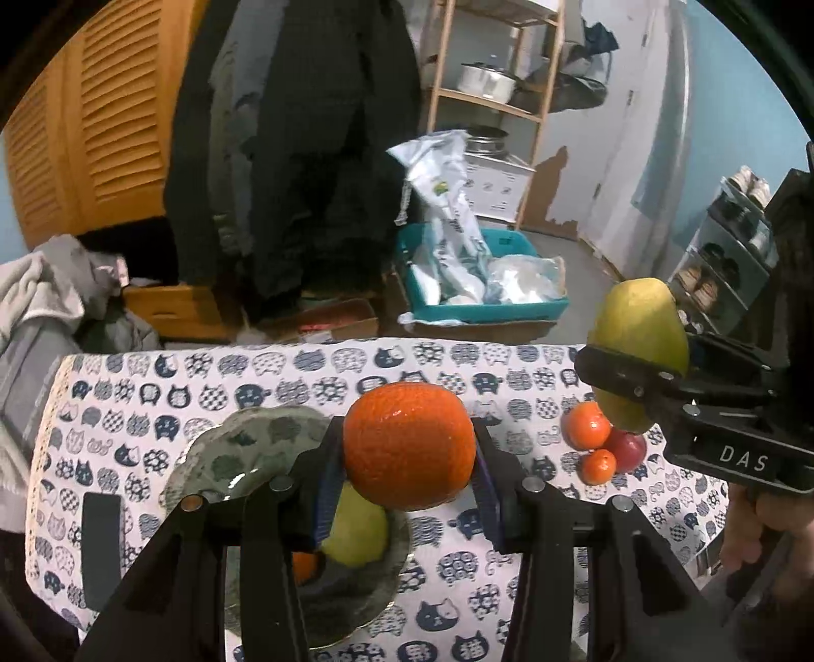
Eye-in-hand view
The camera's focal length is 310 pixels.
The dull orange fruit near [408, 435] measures 4.1 cm across.
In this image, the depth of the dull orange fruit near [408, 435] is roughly 8.8 cm.
